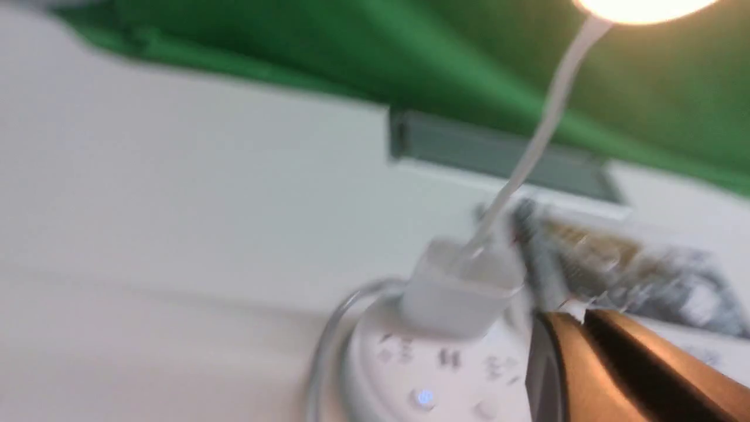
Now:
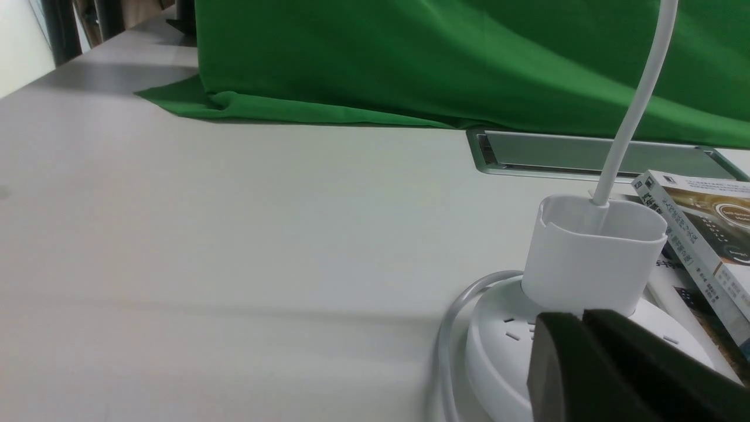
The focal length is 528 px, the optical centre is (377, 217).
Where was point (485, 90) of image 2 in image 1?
[411, 74]
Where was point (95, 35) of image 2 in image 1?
out of view
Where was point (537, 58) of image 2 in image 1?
[464, 52]
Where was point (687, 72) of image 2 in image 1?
[593, 88]
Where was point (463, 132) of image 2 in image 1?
[384, 111]
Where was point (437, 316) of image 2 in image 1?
[324, 314]
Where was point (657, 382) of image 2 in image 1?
on the gripper
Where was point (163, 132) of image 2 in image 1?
[73, 66]
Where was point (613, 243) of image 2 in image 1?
[476, 292]
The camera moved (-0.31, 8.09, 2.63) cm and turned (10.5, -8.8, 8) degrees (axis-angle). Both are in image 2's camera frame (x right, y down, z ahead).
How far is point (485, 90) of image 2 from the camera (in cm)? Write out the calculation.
In image 1: (411, 74)
Lens distortion: small
Without the rotation = (411, 74) rotated by (-10.5, 8.8, -8) degrees = (478, 163)
Disparity in y = 163 − 90 = 73 px
Pixels from centre = 163 − 217 = -54 px
Depth = (focal length × move down − pixels from centre × move ahead) ÷ disparity = (528 × 8.09 − (-54) × 2.63) ÷ 73 = (4271.52 − (-142.02)) ÷ 73 = 4413.54 ÷ 73 = 60.5 cm
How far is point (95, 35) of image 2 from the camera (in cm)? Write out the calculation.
In image 1: out of view, so can't triangulate
Estimated depth ≈ 115.3 cm
